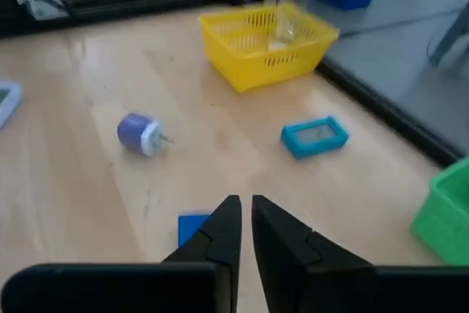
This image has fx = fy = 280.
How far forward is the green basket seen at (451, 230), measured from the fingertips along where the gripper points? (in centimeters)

7.4

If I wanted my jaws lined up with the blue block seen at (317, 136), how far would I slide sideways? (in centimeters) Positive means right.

9.3

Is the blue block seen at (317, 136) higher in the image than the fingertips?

yep

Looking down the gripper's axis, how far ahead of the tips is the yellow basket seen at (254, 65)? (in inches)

9.7

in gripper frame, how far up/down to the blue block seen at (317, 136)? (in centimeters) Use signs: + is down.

2.7

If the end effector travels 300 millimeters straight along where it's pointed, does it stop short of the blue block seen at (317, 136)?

nope

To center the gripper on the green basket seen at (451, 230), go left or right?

right

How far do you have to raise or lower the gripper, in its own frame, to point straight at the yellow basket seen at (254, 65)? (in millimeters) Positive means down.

-41

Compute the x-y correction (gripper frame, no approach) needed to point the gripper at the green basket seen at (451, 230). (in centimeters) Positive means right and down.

15.7, 6.4

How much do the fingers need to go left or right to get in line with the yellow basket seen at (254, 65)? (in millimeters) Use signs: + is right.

30

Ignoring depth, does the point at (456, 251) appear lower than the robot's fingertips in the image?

yep

